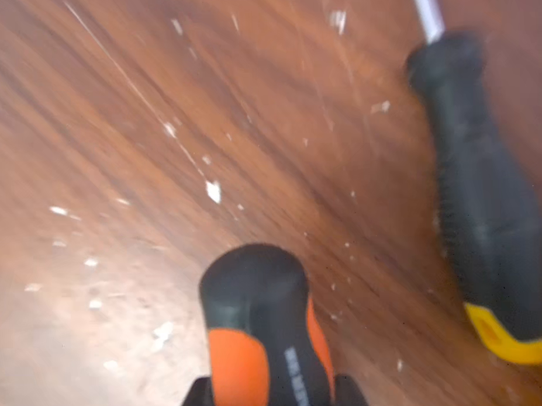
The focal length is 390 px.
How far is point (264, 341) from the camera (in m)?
0.070
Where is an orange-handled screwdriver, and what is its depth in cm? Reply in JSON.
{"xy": [268, 349], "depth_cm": 7.0}
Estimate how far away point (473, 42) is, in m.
0.112
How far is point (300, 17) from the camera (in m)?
0.133
